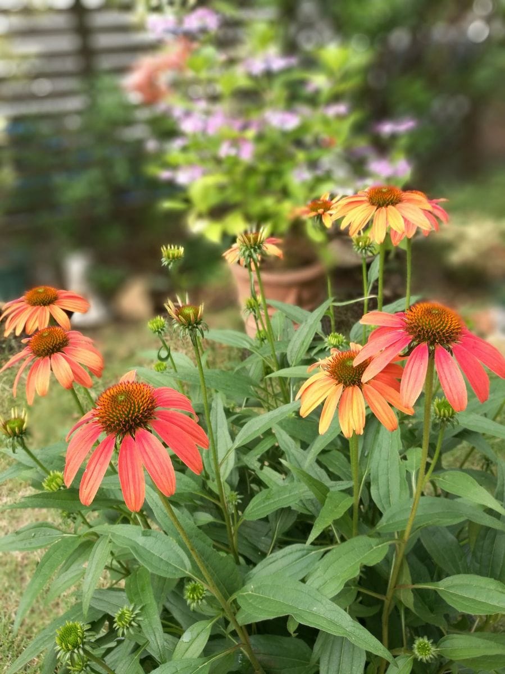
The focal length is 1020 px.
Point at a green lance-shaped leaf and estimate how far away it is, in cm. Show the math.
Location: (302, 610)
Opposite edges: (241, 590), (390, 654)
Size in pixels = √((390 − 241)² + (654 − 590)²) = 162 px
True size ≈ 11.0 cm
Depth = focal length × true size ÷ size in pixels = 1020 × 11.0 ÷ 162 = 69.3 cm
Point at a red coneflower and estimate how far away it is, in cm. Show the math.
Location: (134, 440)
Opposite edges: (64, 472), (194, 413)
Size in pixels = √((194 − 64)² + (472 − 413)²) = 143 px
True size ≈ 9.3 cm
Depth = focal length × true size ÷ size in pixels = 1020 × 9.3 ÷ 143 = 66.3 cm
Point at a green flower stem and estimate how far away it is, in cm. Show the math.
Location: (413, 509)
Opposite edges: (380, 671), (431, 353)
Size in pixels = √((431 − 380)² + (671 − 353)²) = 322 px
True size ≈ 22.3 cm
Depth = focal length × true size ÷ size in pixels = 1020 × 22.3 ÷ 322 = 70.6 cm
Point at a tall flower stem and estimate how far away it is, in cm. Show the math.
Location: (215, 450)
Opposite edges: (195, 339), (237, 561)
Size in pixels = √((237 − 195)² + (561 − 339)²) = 226 px
True size ≈ 16.6 cm
Depth = focal length × true size ÷ size in pixels = 1020 × 16.6 ÷ 226 = 74.9 cm
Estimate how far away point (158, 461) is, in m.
0.649
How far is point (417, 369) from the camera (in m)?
0.653
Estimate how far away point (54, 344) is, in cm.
77.5
